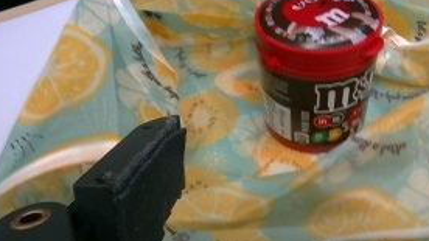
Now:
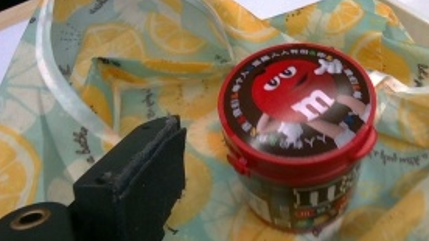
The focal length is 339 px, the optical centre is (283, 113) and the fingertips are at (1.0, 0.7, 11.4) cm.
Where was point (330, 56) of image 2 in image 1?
out of view
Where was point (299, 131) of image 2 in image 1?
[321, 32]
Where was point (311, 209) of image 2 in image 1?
[328, 115]
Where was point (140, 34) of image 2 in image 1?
out of view
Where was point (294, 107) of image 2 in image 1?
[318, 17]
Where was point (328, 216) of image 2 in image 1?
[341, 132]
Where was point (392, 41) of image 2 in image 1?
[395, 0]
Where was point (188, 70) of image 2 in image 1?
[219, 24]
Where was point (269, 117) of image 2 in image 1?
[297, 24]
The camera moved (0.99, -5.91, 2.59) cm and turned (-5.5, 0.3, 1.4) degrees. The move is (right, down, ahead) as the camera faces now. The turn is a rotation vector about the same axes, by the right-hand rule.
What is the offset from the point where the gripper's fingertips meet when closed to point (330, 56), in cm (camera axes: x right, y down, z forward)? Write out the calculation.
In image 1: out of view, so can't triangulate
Depth by eye ≈ 15.0 cm
Right of the camera = (x − centre x) × depth ÷ focal length = (330 − 283) × 15.0 ÷ 339 = 2.1 cm
Down from the camera = (y − centre y) × depth ÷ focal length = (56 − 113) × 15.0 ÷ 339 = -2.5 cm
Offset = (right, down, depth) − fingertips = (2.1, -2.5, 15.0) − (1.0, 0.7, 11.4) = (1.1, -3.2, 3.6) cm
Between the fingers? no
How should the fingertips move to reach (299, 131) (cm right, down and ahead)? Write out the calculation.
In image 1: (321, 32)
Lens distortion: small
Without the rotation = (321, 32) rotated by (5.5, -0.3, -1.4) degrees = (318, -4)
Shift in y = -4 − 131 = -135 px
Pixels from centre = -4 − 113 = -117 px
Depth = (focal length × move down − pixels from centre × move ahead) ÷ shift = (339 × (-5.91) − (-117) × 2.59) ÷ (-135) = (-2003.49 − (-303.03)) ÷ (-135) = -1700.46 ÷ (-135) = 12.6 cm
Right of the camera = (x − centre x) × depth ÷ focal length = (299 − 283) × 12.6 ÷ 339 = 0.6 cm
Down from the camera = (y − centre y) × depth ÷ focal length = (131 − 113) × 12.6 ÷ 339 = 0.7 cm
Offset = (right, down, depth) − fingertips = (0.6, 0.7, 12.6) − (1.0, 0.7, 11.4) = (-0.4, 0.0, 1.2) cm
Between the fingers? maybe
